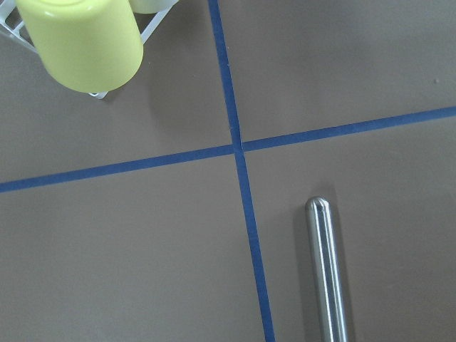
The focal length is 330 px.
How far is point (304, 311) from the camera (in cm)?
32.9
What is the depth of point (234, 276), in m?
0.330
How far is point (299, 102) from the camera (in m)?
0.328
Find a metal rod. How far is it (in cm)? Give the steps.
Pixel: (333, 325)
Opposite edges: (314, 271), (338, 268)
Apparent span = sqrt((338 - 314)^2 + (271 - 268)^2) = 24 px
Actual span ≈ 2.3 cm
Depth = focal length * actual span / apparent span = 330 * 2.3 / 24 = 31.6 cm
